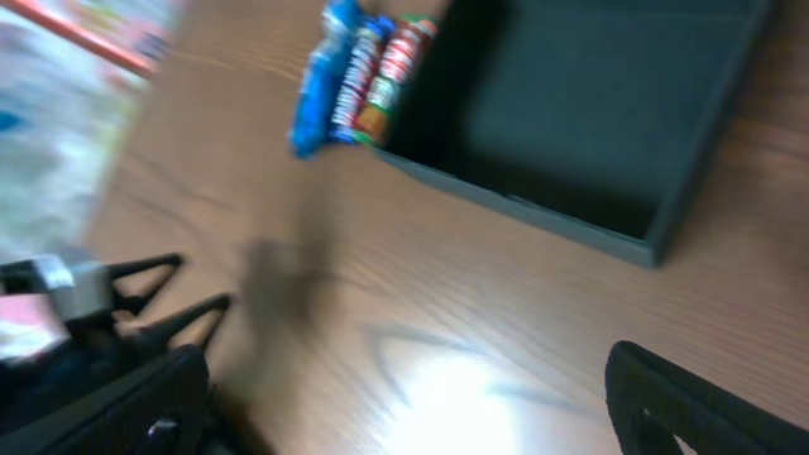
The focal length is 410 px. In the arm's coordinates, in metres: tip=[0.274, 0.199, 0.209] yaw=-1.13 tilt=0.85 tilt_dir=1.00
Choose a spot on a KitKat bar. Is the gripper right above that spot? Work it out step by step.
KitKat bar: at (413, 33)
Going straight down, the gripper lands at: (571, 350)
Offset right in the picture: about -0.112 m
Offset up in the picture: about 0.292 m
Picture right, in the arm's axes = (cos(yaw), sin(yaw)) = (cos(-1.13), sin(-1.13)) = (0.427, -0.904)
Picture up, in the arm's axes = (-sin(yaw), cos(yaw)) = (0.904, 0.427)
Move = offset right * picture right + offset up * picture up = -0.112 * (0.427, -0.904) + 0.292 * (0.904, 0.427) = (0.216, 0.226) m
Target = tip + move = (0.274, 0.199) + (0.216, 0.226) = (0.490, 0.425) m
Distance to move = sqrt(0.216^2 + 0.226^2) = 0.313 m
Lined up (within 0.02 m)? 0.313 >= 0.02, so no
